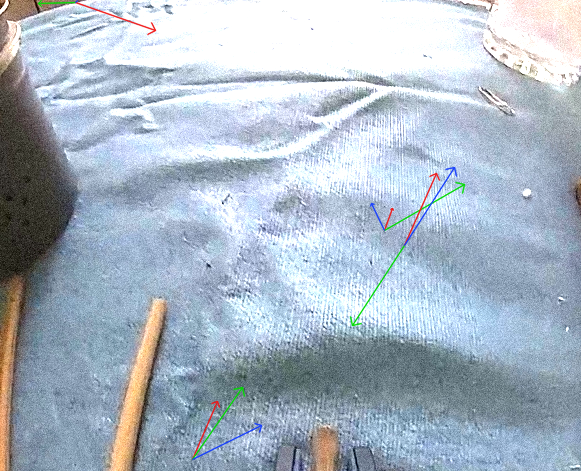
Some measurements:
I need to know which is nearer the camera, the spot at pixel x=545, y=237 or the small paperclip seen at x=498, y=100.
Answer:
the spot at pixel x=545, y=237
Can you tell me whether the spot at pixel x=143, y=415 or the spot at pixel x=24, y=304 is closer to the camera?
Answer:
the spot at pixel x=143, y=415
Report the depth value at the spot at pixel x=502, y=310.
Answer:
14.6 centimeters
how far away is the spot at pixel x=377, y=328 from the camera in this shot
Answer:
14.3 centimeters
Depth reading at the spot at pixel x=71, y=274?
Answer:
16.4 centimeters
